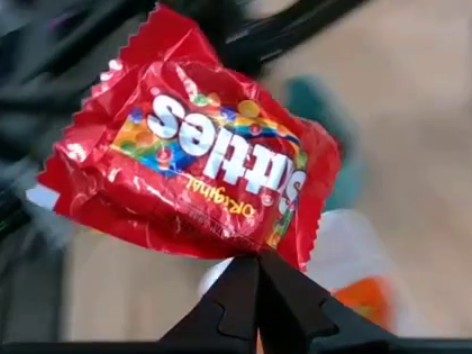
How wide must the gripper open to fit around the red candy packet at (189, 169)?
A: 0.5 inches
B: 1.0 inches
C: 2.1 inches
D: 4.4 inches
C
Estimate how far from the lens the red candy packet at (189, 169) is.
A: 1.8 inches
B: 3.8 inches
B
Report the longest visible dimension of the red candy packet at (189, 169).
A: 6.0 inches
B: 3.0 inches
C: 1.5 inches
B
